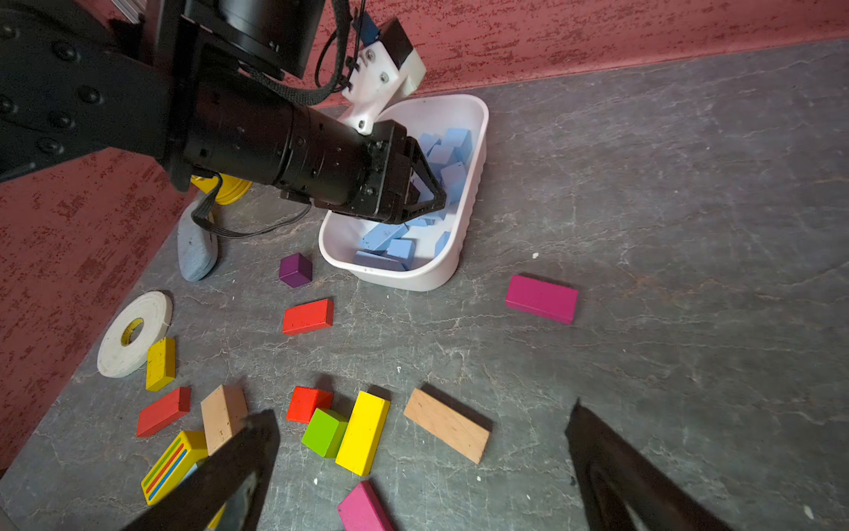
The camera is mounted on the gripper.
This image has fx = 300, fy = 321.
[request] right shift needed to reach the small blue block seen at 402,248? (Y/N)
[reply] N
[request] Which way should I jog the tool to line it up with the striped yellow block seen at 187,450, left or right?
[reply] left
[request] What's the along-axis gap between the gripper tips and the plain wooden block seen at 455,430 (cm)? No need to be exact. Number only.
[reply] 10
[request] Estimate how much forward motion is left before the fingertips come level with the striped yellow block seen at 187,450. (in cm) No need to be exact. Number only.
[reply] 13
[request] What horizontal-and-vertical displacement aligns the gripper with the plain wooden block seen at 455,430 (cm)? No need to be exact. Number only. Count right and up as positive.
[reply] [3, -15]
[request] Gripper frame: the striped yellow block seen at 187,450's up/down offset from the tool axis (cm)? No need to be exact. Number only. Use signs: + is up.
[reply] -22
[request] Along the approach vector, what's the offset from the TCP to the small blue block seen at 402,248 (cm)? No need to be exact. Number only.
[reply] 26
